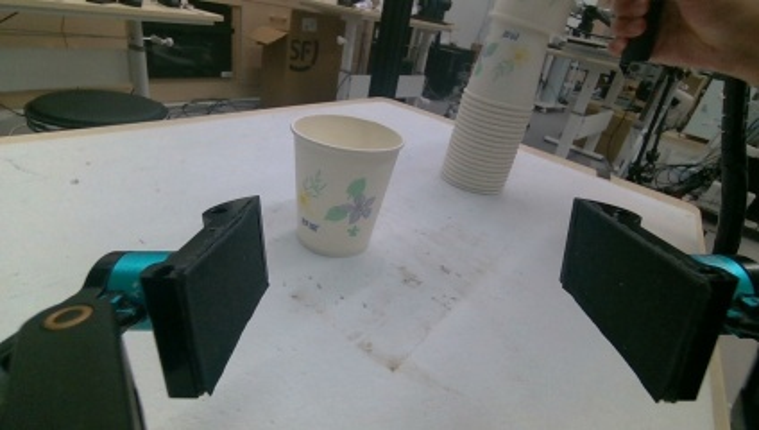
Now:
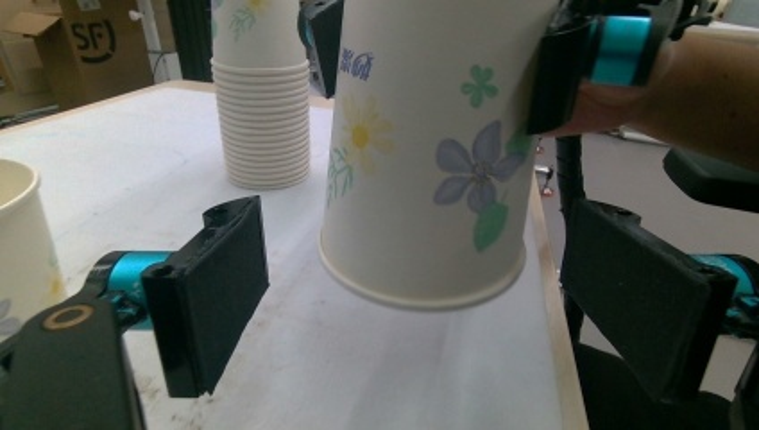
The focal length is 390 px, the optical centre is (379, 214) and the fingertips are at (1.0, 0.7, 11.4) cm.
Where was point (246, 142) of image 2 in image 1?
[471, 153]
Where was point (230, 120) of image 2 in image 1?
[464, 134]
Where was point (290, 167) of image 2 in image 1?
[495, 180]
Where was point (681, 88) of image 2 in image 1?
out of view
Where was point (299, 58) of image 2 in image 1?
[530, 103]
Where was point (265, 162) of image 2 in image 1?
[480, 171]
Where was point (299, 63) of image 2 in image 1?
[529, 106]
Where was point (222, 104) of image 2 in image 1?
[463, 122]
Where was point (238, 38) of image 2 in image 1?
[496, 79]
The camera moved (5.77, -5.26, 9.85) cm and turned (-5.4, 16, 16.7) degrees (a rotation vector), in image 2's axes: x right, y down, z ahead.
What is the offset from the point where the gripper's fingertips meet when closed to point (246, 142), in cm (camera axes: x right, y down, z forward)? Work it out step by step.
Match in image 1: (471, 153)
Lens distortion: small
Corrected for the turn = (471, 153) rotated by (5.4, -16, -16.7) degrees = (336, 108)
Parallax in x = 336 - 246 = 90 px
Pixels from centre = 336 - 379 = -43 px
Depth = (focal length · move right - pixels from centre · move ahead) / parallax = (390 · 5.77 - (-43) · 9.85) / 90 = (2250.3 - (-423.55)) / 90 = 2673.85 / 90 = 29.7 cm
Right of the camera = (x - centre x) · depth / focal length = (246 - 379) · 29.7 / 390 = -10.1 cm
Down from the camera = (y - centre y) · depth / focal length = (142 - 214) · 29.7 / 390 = -5.5 cm
From the fingertips = (right, down, depth) - fingertips = (-10.1, -5.5, 29.7) - (1.0, 0.7, 11.4) = (-11.1, -6.2, 18.3) cm
Between the fingers? no
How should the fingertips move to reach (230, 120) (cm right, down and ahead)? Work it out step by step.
Match in image 1: (464, 134)
Lens distortion: small
Corrected for the turn = (464, 134) rotated by (5.4, -16, -16.7) degrees = (324, 91)
Parallax in x = 324 - 230 = 94 px
Pixels from centre = 324 - 379 = -55 px
Depth = (focal length · move right - pixels from centre · move ahead) / parallax = (390 · 5.77 - (-55) · 9.85) / 94 = (2250.3 - (-541.75)) / 94 = 2792.05 / 94 = 29.7 cm
Right of the camera ≈ -11.5 cm
Down from the camera ≈ -7.2 cm
From the fingertips = (right, down, depth) - fingertips = (-11.5, -7.2, 29.7) - (1.0, 0.7, 11.4) = (-12.5, -7.9, 18.3) cm
Between the fingers? no
